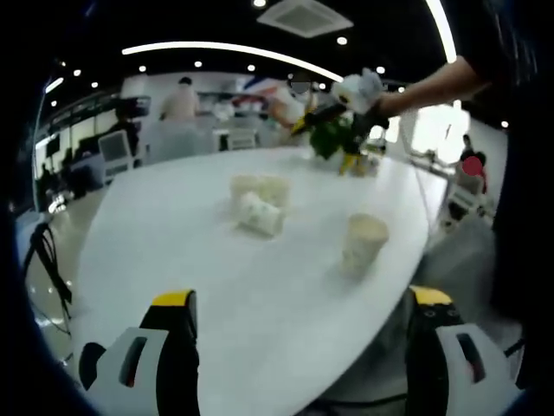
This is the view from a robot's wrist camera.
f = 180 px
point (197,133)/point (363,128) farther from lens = point (197,133)
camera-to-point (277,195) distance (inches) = 15.9
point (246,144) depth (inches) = 112.8
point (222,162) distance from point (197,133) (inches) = 13.6
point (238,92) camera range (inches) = 169.5
